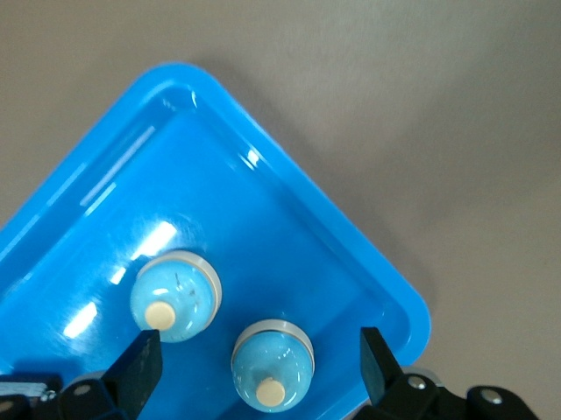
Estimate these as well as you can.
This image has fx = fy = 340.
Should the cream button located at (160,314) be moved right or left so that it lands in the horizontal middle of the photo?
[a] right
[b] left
a
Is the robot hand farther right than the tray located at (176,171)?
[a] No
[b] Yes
b
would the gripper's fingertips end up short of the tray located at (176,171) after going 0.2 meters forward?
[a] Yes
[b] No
b
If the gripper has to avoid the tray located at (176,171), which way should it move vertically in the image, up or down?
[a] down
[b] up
a
